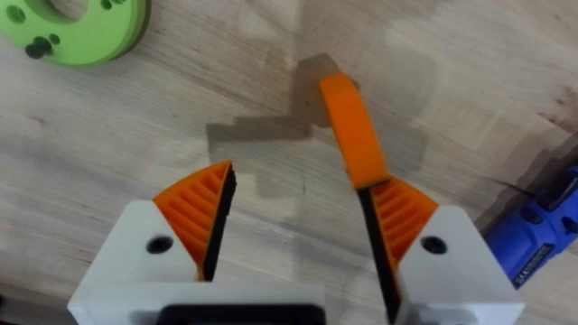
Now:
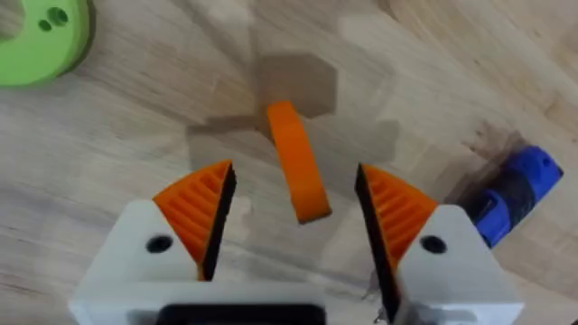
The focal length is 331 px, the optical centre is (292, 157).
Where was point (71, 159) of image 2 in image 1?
[132, 138]
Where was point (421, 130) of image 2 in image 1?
[489, 100]
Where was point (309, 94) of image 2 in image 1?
[362, 63]
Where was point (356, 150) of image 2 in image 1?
[414, 124]
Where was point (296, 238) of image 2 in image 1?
[350, 221]
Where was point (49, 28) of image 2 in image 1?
[109, 6]
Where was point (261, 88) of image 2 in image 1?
[311, 60]
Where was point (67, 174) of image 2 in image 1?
[129, 153]
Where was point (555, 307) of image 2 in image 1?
out of view
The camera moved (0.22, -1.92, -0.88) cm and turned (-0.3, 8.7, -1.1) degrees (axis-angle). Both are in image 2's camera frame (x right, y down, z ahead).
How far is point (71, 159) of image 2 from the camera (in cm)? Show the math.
Same point in image 1: (132, 138)
Lens distortion: small
Without the rotation = (132, 138) rotated by (0.3, -8.7, 1.1) degrees = (65, 131)
Parallax in y = 131 - 159 = -28 px
Pixels from centre = 131 - 157 = -26 px
Depth = (focal length * move down - pixels from centre * move ahead) / parallax = (331 * (-1.92) - (-26) * (-0.88)) / (-28) = (-635.52 - 22.88) / (-28) = -658.4 / (-28) = 23.5 cm
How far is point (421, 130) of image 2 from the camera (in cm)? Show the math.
Same point in image 1: (489, 100)
Lens distortion: small
Without the rotation = (489, 100) rotated by (0.3, -8.7, 1.1) degrees = (427, 106)
Parallax in y = 106 - 130 = -24 px
Pixels from centre = 106 - 157 = -51 px
Depth = (focal length * move down - pixels from centre * move ahead) / parallax = (331 * (-1.92) - (-51) * (-0.88)) / (-24) = (-635.52 - 44.88) / (-24) = -680.4 / (-24) = 28.3 cm
